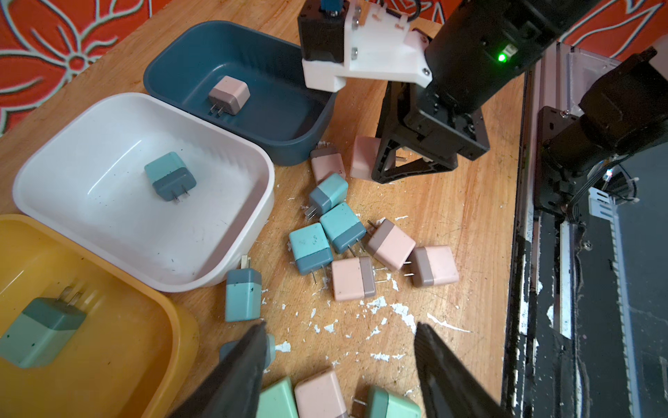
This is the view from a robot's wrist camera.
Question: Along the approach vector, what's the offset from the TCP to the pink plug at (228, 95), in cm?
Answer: Approx. 31.2 cm.

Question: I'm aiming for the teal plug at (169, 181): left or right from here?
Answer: Left.

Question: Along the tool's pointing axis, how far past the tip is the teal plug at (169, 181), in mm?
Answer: Approx. 202 mm.

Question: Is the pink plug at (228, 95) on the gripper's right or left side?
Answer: Left.

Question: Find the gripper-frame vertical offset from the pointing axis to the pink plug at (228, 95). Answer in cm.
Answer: Up by 6.4 cm.

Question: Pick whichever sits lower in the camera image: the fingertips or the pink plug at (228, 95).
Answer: The fingertips.

